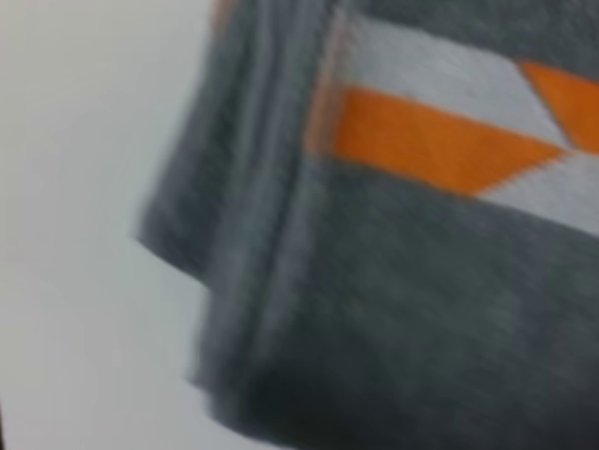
From the camera, how far is the spot at pixel x=292, y=355 in centimetres? Round it. Leave out the unit. Answer: 21
I need to know: is the spot at pixel x=124, y=437 nearer the camera than the spot at pixel x=482, y=295 is? Answer: no
Is distance camera to the spot at pixel x=193, y=299 smaller than 40 cm? Answer: yes
